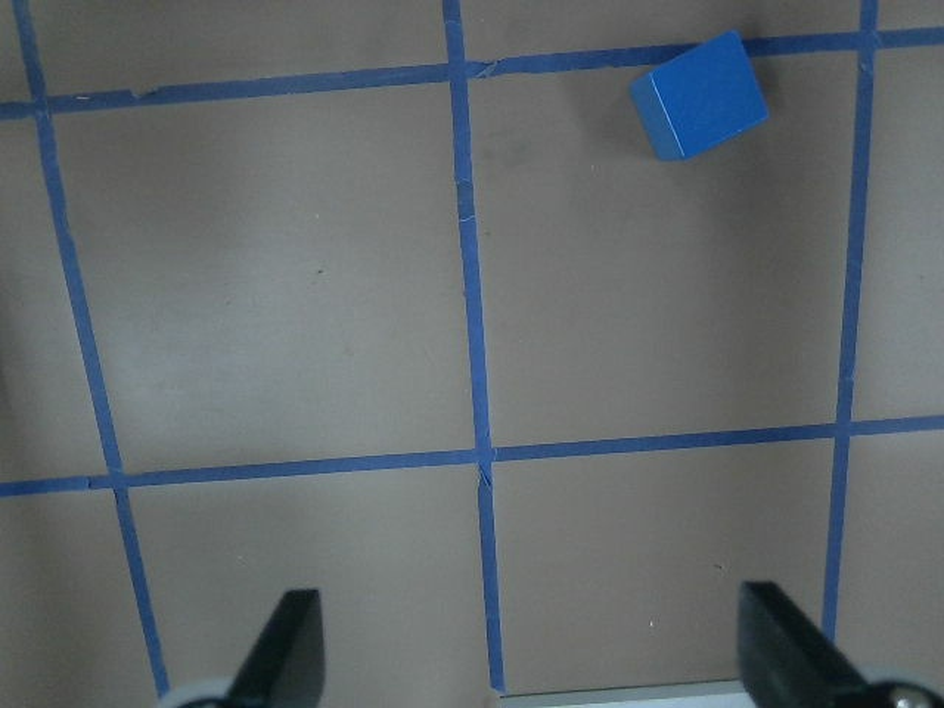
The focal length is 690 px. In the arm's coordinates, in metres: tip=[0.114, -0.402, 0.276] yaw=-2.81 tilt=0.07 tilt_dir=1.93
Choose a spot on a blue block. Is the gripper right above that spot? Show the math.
Blue block: pixel (696, 102)
Spot straight below the gripper: (493, 363)
Error right in the image ≈ 0.104 m
Error up in the image ≈ 0.146 m
Image right, in the arm's axes = (cos(yaw), sin(yaw)) = (cos(-2.81), sin(-2.81)) = (-0.946, -0.326)
Image up, in the arm's axes = (-sin(yaw), cos(yaw)) = (0.326, -0.946)
Move = error right · image right + error up · image up = 0.104 · (-0.946, -0.326) + 0.146 · (0.326, -0.946) = (-0.051, -0.172) m
Goal = tip + move = (0.114, -0.402) + (-0.051, -0.172) = (0.063, -0.574) m
Distance to move = √((-0.051)² + (-0.172)²) = 0.179 m
Lined up (within 0.02 m)? 0.179 ≥ 0.02, so no
